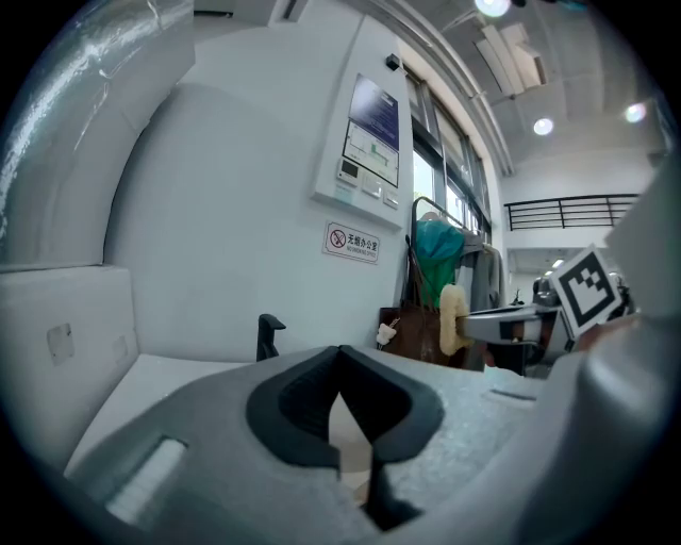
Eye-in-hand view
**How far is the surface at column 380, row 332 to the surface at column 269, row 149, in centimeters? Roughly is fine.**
76 cm

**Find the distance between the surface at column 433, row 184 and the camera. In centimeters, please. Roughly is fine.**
158 cm

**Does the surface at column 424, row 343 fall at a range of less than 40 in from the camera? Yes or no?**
yes

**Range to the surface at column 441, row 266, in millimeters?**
708 mm

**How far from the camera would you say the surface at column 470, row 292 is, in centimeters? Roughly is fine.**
61 cm

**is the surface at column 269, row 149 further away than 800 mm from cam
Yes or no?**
no

